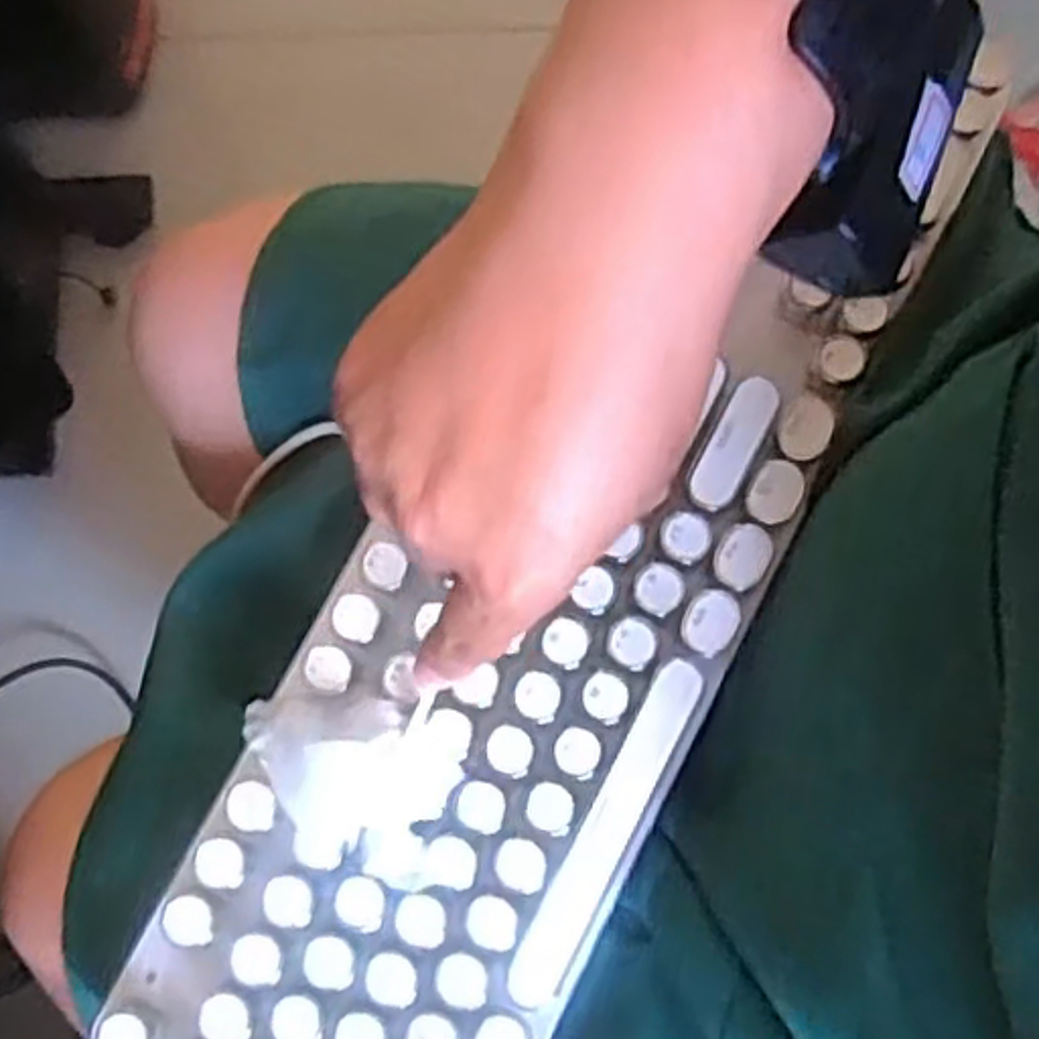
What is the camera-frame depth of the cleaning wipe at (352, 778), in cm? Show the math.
Edge pixels: (260, 770), (460, 770)
Actual size across the line of sight ≈ 6.0 cm
Size in the image = 460 − 260 = 200 px
Focal length ≈ 1190 px
Distance = focal length × actual size / size in the image = 1190 × 6.0 / 200 = 35.7 cm
